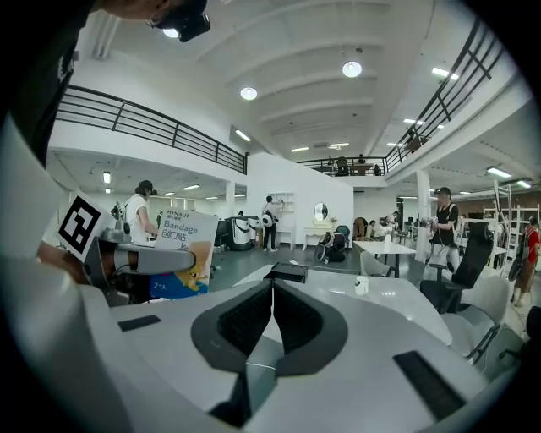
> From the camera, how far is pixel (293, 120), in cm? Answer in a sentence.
The camera is 592 cm from pixel (293, 120).
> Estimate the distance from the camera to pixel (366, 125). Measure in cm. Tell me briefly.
Around 530 cm.
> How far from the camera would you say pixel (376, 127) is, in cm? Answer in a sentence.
The camera is 452 cm from pixel (376, 127).
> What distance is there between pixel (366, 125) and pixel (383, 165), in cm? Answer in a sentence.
It comes to 291 cm.
